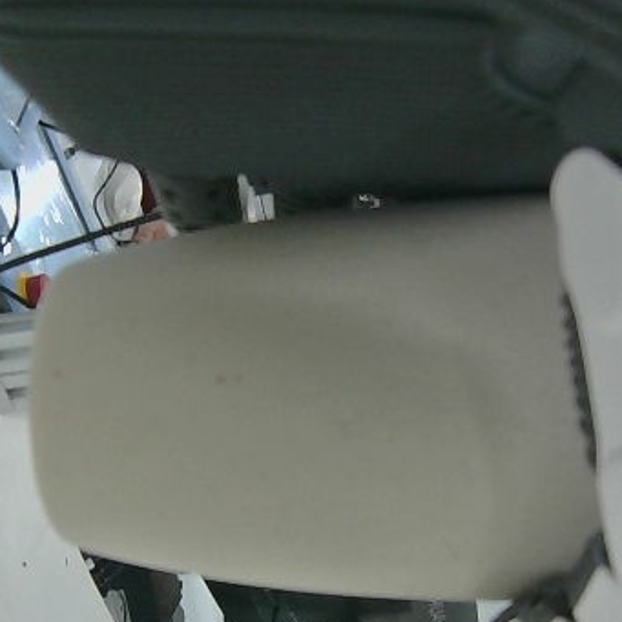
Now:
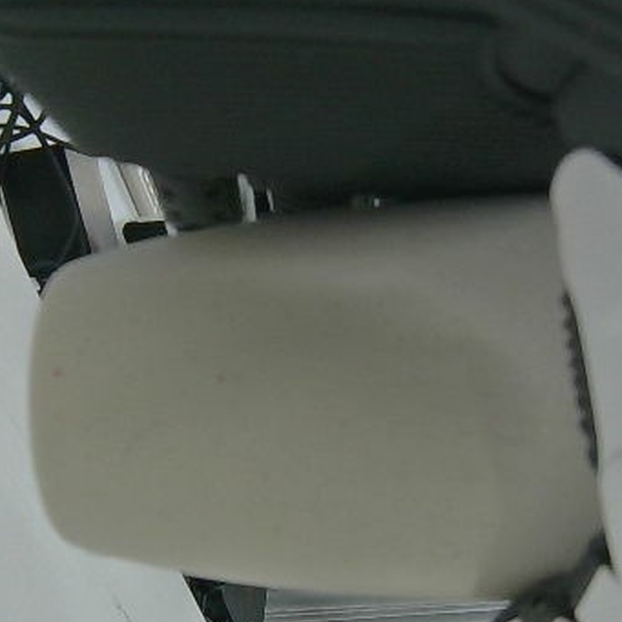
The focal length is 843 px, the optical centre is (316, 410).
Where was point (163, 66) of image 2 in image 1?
on the gripper
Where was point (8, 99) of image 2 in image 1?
hidden
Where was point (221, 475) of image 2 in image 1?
moved
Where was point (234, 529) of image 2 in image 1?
moved
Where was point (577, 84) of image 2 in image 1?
on the gripper
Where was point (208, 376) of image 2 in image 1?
moved
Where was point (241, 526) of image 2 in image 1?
moved
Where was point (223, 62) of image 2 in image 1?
on the gripper
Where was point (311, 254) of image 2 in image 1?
moved
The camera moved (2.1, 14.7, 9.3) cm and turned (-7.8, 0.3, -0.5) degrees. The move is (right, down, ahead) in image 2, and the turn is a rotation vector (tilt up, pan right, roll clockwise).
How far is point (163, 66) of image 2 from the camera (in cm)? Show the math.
Match in image 1: it moves with the camera, so can't triangulate
Depth ~ 8.4 cm
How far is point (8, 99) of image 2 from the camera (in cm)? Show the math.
Match in image 1: hidden, so can't triangulate
Depth ~ 66.5 cm
